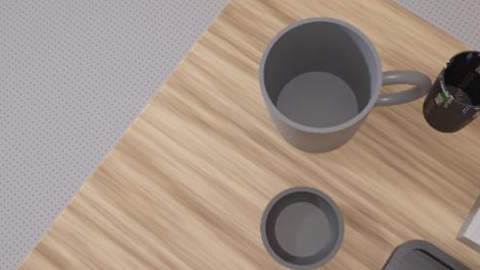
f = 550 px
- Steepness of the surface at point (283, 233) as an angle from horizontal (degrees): 0
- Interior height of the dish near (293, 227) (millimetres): 11
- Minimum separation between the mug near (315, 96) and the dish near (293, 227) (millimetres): 28
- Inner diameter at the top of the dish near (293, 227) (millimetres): 55
